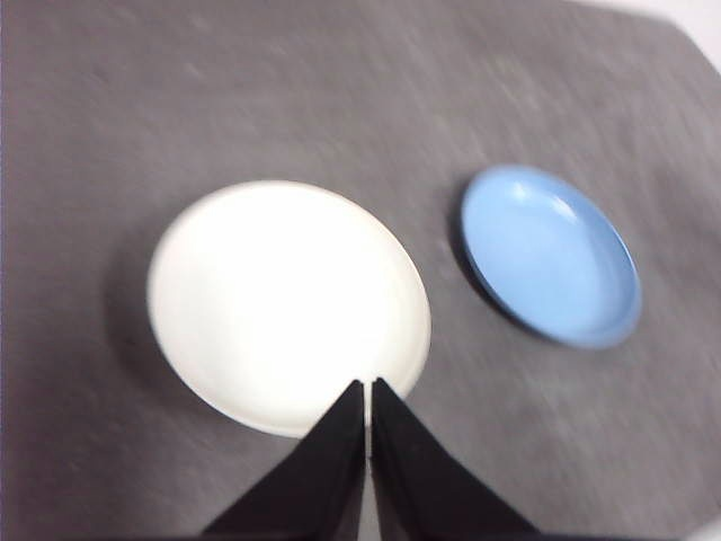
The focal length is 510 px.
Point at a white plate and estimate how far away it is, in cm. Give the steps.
Position in the image: (286, 295)
Opposite edges: (164, 350), (407, 255)
Apparent span = √((407 - 164)² + (350 - 255)²) = 261 px
Actual span ≈ 20.0 cm
Distance from the camera = focal length · actual span / apparent span = 510 · 20.0 / 261 = 39.1 cm
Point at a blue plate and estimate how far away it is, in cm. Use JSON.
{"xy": [546, 253], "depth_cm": 51.9}
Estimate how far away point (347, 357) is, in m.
0.38
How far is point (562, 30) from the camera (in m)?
0.81
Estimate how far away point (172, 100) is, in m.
0.45
